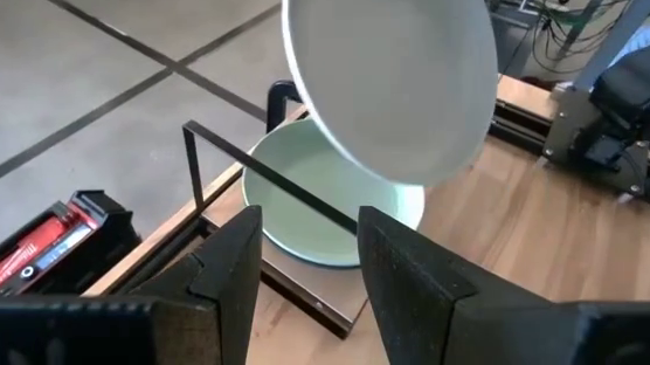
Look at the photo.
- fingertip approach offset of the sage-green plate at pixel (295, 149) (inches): 13.7
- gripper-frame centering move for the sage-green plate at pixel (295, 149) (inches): right by 0.2; down by 3.7
